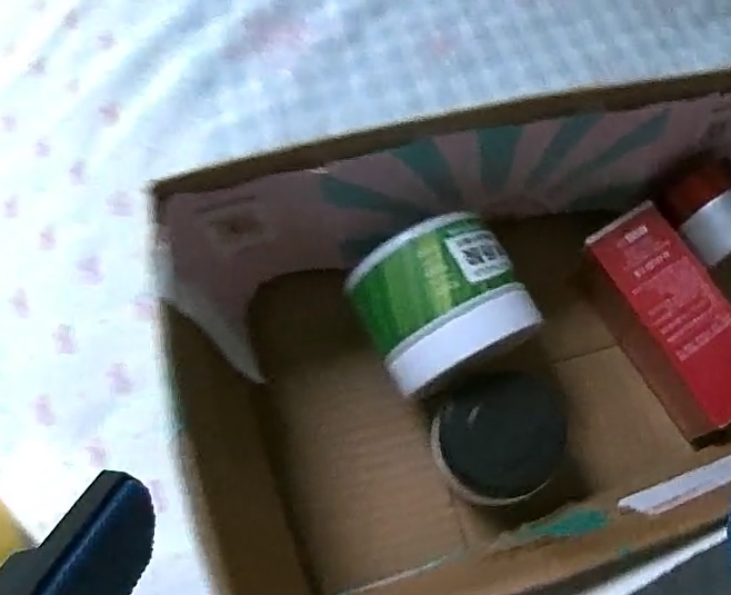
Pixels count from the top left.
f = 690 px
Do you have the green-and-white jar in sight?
Yes.
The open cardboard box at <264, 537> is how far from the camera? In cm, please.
24.2 cm.
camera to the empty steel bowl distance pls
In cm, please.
No empty steel bowl visible.
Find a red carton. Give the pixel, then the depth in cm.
<681, 323>, 25.6 cm
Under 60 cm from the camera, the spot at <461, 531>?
Yes.
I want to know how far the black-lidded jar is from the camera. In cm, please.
25.0 cm.
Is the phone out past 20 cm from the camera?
No phone in view.
